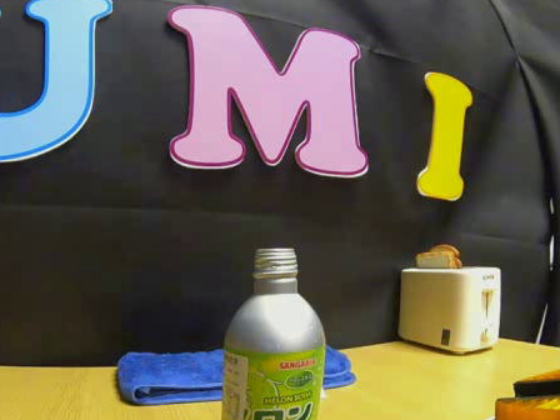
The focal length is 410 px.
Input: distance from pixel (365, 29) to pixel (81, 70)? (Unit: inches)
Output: 22.3
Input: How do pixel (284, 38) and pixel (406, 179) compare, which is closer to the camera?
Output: pixel (284, 38)
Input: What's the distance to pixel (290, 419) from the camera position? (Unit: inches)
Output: 8.0
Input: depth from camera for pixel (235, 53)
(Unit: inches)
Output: 23.5
